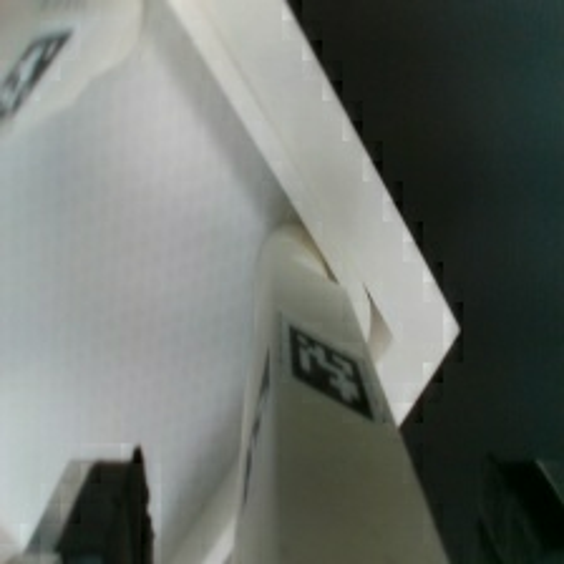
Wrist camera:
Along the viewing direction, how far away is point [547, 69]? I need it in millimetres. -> Maybe 181 mm.
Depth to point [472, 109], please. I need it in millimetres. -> Maybe 182 mm.
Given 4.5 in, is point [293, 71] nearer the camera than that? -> No
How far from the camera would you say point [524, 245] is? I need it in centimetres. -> Estimated at 19.7 cm.
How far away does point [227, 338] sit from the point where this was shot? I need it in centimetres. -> Close to 19.3 cm.
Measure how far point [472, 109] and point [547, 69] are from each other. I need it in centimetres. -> The distance is about 3.6 cm.
